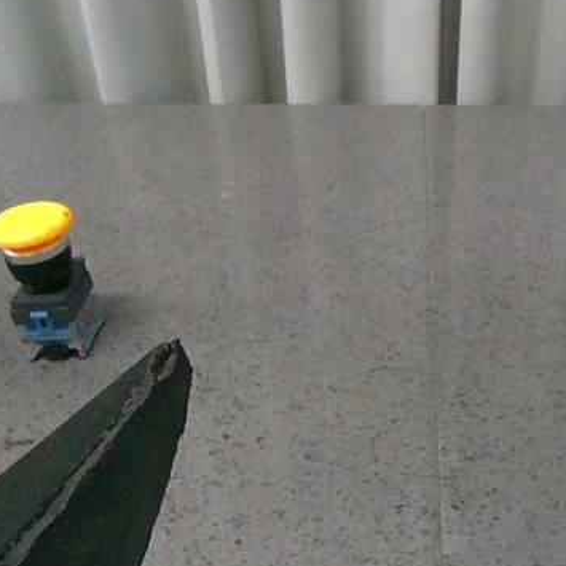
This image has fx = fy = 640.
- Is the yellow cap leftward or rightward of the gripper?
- left
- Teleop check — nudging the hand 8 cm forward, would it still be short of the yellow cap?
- yes
